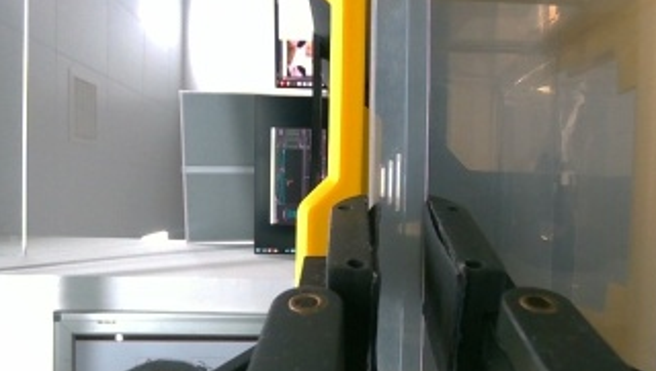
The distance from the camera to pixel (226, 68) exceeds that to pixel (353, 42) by 13.4 feet.
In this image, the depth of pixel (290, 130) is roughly 5.6 feet.
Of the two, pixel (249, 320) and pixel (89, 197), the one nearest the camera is pixel (249, 320).
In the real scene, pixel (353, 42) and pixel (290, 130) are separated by 5.2 feet, point to point.
